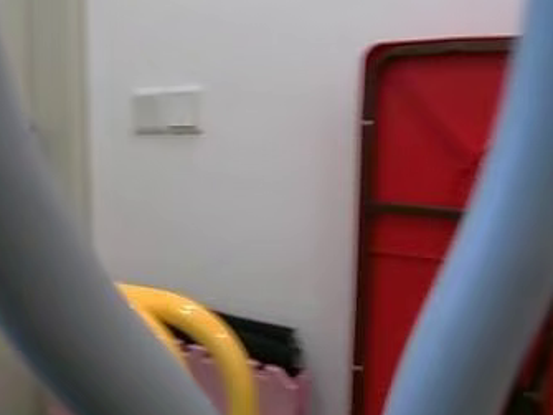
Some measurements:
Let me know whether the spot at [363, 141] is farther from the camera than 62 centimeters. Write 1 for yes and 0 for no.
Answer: 1
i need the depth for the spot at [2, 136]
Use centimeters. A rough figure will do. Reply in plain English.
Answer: Looking through the camera, the spot at [2, 136] is about 6 centimeters away.
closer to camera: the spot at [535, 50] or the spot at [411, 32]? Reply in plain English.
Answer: For the spot at [535, 50] versus the spot at [411, 32], closer to the camera is the spot at [535, 50].
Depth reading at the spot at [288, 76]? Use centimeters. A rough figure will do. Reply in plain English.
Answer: In this image, the depth of the spot at [288, 76] is roughly 106 centimeters.
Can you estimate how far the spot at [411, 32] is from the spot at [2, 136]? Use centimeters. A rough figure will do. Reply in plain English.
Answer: Going straight from the spot at [2, 136] to the spot at [411, 32] covers 94 centimeters.
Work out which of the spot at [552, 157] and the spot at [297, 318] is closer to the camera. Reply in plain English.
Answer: Checking the spot at [552, 157] against the spot at [297, 318], the one with less depth is the spot at [552, 157].
